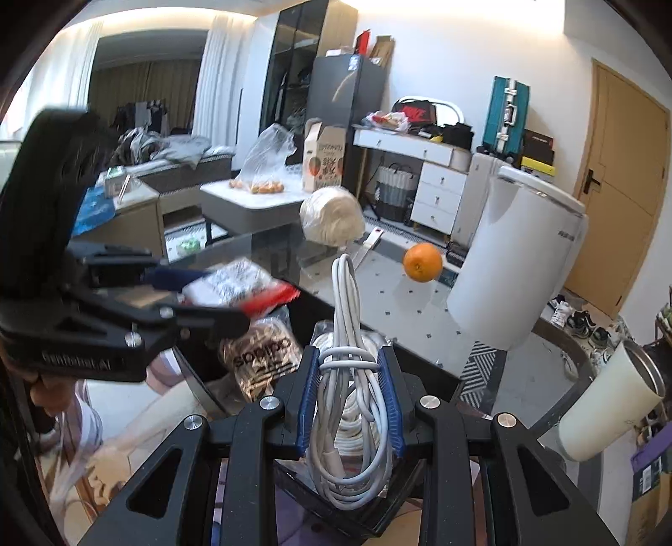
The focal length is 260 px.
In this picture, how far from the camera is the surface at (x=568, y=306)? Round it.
Approximately 1.2 metres.
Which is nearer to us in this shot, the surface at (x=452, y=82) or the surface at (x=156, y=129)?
The surface at (x=452, y=82).
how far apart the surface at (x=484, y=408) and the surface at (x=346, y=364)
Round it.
Approximately 0.2 metres.
